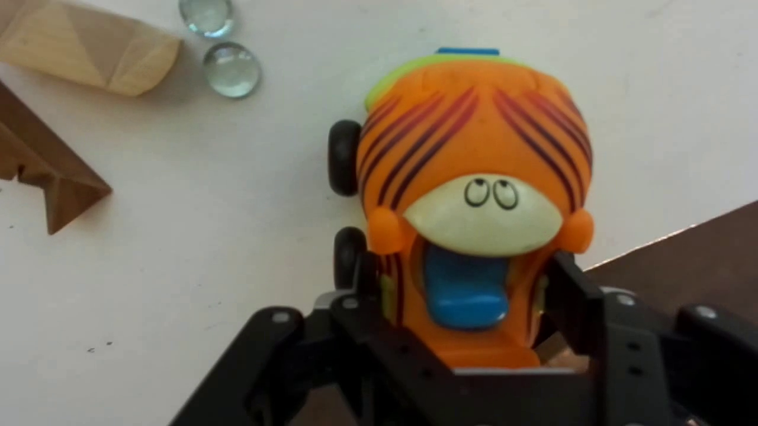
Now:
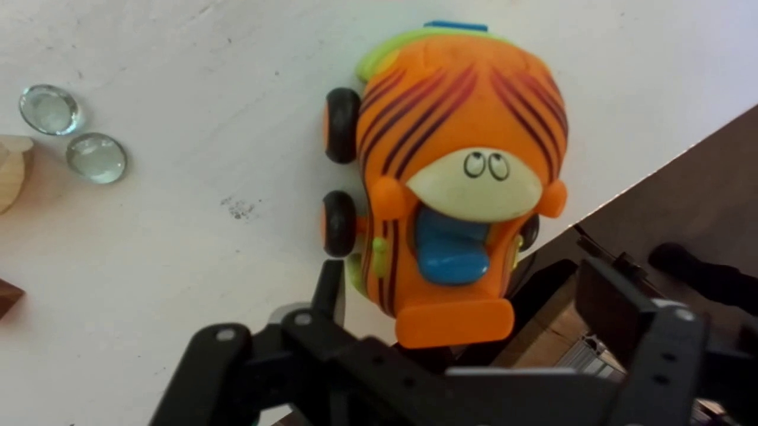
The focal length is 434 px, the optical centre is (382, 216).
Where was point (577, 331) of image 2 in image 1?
hidden
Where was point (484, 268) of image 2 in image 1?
moved
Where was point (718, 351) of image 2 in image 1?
on the gripper
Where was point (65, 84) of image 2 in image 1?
out of view
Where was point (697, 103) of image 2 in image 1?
out of view
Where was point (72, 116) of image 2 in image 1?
[226, 19]
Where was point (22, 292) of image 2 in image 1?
[110, 189]
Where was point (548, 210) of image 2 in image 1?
moved
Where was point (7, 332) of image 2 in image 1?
[83, 227]
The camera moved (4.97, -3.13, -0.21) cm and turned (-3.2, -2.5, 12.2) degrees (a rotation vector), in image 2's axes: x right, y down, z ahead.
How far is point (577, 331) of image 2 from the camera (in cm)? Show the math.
In image 1: hidden, so can't triangulate
Depth ≈ 53.0 cm
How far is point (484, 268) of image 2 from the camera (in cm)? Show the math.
In image 1: it moved, so can't triangulate
Depth ≈ 15.5 cm
